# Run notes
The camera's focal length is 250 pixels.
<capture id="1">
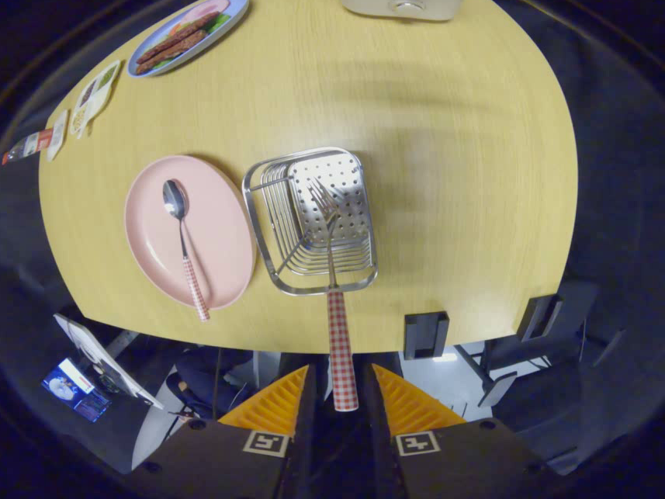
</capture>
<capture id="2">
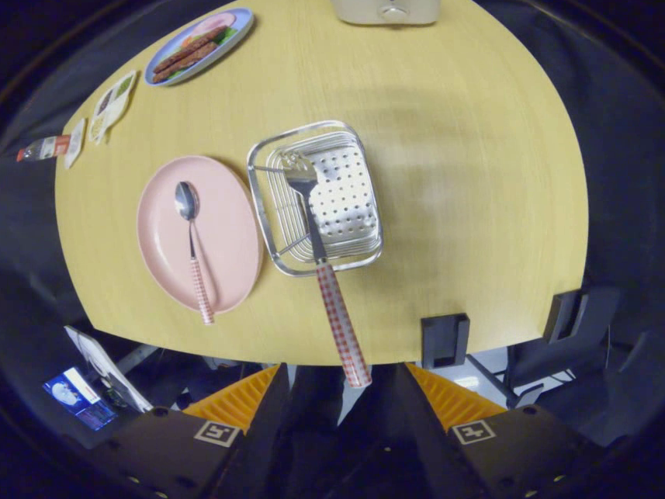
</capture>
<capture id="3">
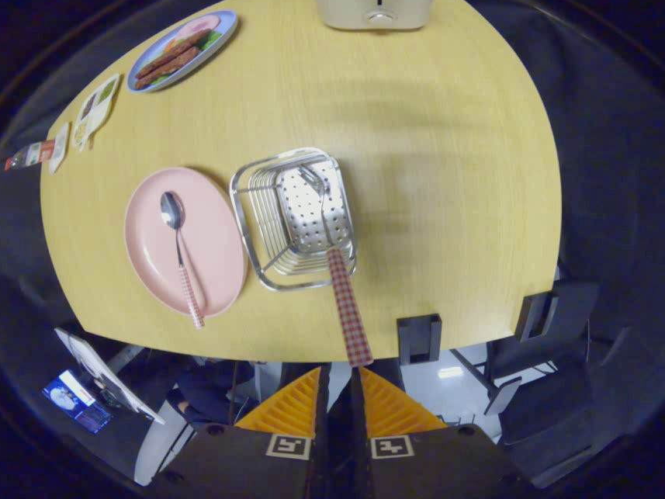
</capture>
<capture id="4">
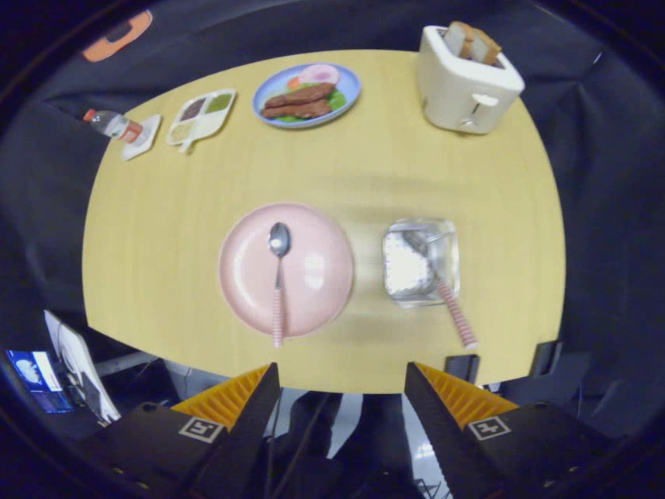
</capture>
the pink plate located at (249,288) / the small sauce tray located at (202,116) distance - 42.4cm
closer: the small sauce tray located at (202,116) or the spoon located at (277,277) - The spoon
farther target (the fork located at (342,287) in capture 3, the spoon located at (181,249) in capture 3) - The spoon
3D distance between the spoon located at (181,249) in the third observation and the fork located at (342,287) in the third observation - 25.1cm
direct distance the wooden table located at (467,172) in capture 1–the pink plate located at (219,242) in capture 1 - 28.2cm
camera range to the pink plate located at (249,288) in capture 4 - 35.7cm
